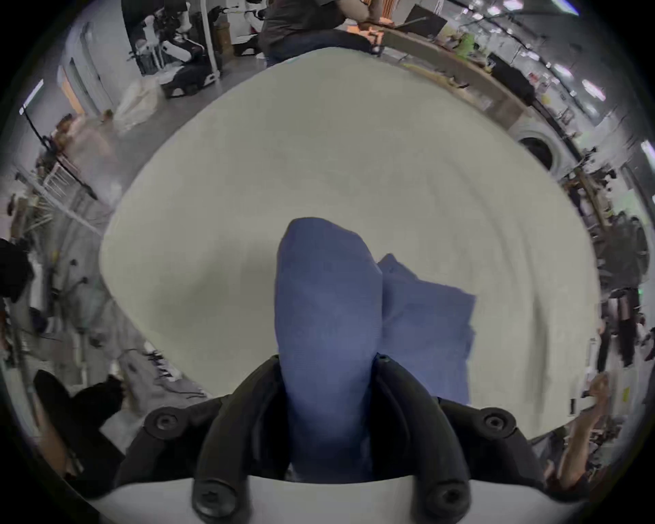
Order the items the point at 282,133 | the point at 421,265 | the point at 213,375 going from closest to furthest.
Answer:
the point at 213,375 → the point at 421,265 → the point at 282,133

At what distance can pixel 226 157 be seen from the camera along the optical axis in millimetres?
234

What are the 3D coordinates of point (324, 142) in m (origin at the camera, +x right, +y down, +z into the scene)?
(-0.005, -0.180, 0.257)

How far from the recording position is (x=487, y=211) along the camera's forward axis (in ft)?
0.853

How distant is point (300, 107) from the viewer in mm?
280

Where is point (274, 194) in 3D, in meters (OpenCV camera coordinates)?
(-0.066, -0.084, 0.225)

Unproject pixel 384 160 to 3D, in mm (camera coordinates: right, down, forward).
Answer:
(85, -154, 259)

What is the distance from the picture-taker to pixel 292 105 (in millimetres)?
281

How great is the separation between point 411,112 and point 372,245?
35.9 centimetres

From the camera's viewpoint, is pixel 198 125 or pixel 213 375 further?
pixel 198 125

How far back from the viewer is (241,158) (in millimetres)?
235

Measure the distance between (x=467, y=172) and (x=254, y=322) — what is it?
0.427 m

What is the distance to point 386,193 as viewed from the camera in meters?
0.241

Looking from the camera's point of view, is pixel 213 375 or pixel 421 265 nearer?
pixel 213 375

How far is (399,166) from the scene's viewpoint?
25.8cm

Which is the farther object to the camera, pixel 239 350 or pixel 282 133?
pixel 282 133

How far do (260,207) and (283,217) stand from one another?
0.032 m

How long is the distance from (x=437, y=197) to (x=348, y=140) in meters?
0.162

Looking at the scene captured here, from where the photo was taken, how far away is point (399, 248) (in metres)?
0.221

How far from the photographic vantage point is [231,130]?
0.251 m

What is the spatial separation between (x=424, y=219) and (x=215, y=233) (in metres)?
0.267

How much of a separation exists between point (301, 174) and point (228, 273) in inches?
6.05

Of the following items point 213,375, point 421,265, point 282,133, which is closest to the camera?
point 213,375
